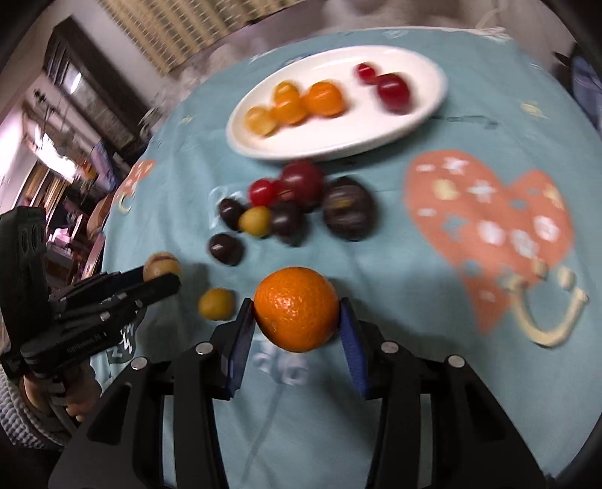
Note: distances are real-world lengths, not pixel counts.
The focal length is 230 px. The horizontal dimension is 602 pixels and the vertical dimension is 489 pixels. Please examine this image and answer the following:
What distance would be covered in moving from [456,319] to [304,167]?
14.8 cm

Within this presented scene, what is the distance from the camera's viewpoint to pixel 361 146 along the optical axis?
15.6 centimetres

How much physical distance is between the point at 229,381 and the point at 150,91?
5.762 ft

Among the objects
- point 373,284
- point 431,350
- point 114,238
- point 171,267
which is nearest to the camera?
point 431,350

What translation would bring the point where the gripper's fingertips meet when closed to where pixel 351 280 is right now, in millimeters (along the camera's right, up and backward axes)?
(34, 14, -16)

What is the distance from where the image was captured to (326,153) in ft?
0.532

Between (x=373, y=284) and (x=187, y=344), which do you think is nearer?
(x=373, y=284)

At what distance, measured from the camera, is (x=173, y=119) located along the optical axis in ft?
1.528

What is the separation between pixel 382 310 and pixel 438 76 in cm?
22.7

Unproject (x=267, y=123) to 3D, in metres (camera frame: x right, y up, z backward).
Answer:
(-0.034, 0.135, -0.230)

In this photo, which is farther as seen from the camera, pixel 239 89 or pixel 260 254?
pixel 239 89

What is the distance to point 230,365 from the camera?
0.068 metres

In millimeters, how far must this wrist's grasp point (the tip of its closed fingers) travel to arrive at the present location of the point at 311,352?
34

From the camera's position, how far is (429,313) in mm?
117

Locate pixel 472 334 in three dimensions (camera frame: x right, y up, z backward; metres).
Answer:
(0.101, -0.052, -0.099)

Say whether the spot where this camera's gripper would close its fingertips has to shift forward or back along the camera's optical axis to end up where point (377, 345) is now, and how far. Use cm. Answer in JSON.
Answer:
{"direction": "back", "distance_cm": 5.2}

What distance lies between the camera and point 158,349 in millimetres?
187

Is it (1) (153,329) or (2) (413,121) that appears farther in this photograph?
(1) (153,329)

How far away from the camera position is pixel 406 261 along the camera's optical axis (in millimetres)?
136

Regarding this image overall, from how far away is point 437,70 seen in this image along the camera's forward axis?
15.5 cm

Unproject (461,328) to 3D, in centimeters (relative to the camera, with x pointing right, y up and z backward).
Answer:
(9.5, -4.8, -10.3)

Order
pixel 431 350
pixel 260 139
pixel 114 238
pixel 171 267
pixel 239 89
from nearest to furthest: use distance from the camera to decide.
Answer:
pixel 431 350 < pixel 171 267 < pixel 260 139 < pixel 114 238 < pixel 239 89

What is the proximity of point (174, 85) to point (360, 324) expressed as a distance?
143.1 cm

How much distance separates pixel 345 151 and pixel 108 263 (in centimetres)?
38.5

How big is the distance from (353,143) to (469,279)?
12.1 cm

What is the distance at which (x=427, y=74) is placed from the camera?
16.8cm

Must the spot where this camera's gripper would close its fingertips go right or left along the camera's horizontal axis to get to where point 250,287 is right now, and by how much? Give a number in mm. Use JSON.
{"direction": "left", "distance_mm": 39}
